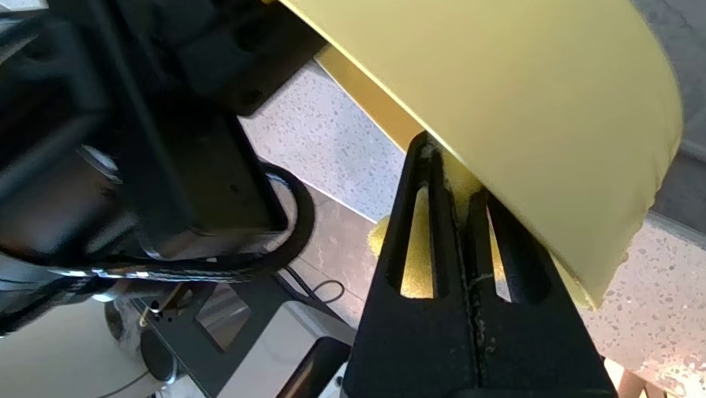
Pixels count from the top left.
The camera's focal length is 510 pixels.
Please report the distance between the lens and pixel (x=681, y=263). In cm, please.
Looks like 29.1cm.
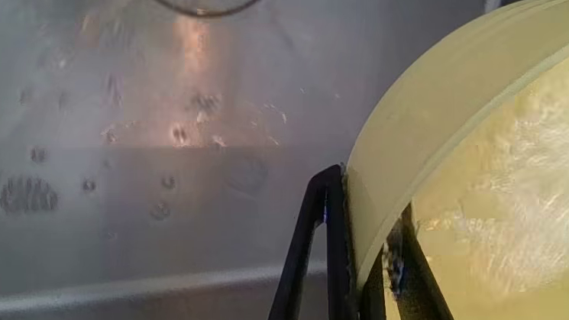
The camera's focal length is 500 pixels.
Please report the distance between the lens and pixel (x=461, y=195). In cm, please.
Looks like 15.9cm.
